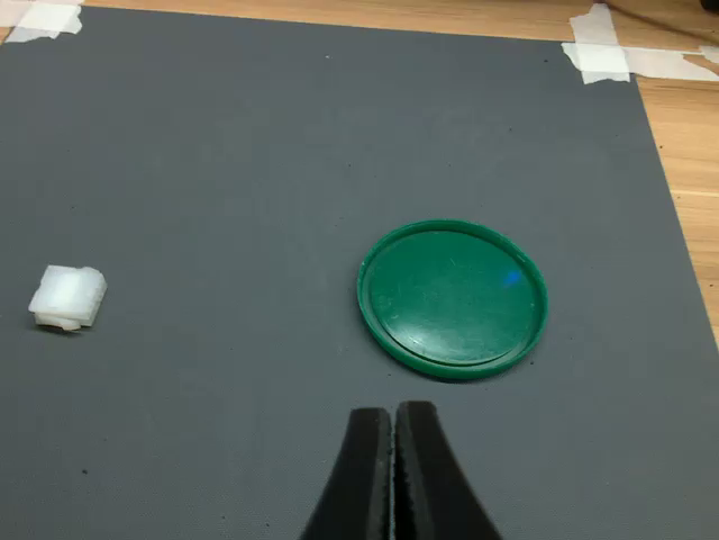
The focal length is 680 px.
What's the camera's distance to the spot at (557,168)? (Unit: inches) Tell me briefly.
Around 15.0 inches.
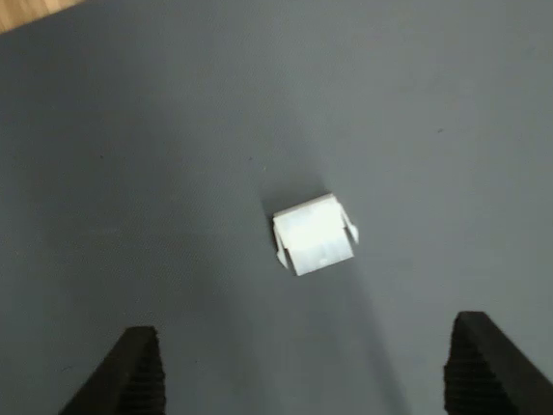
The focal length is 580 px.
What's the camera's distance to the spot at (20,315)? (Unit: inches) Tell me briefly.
Around 8.8 inches.
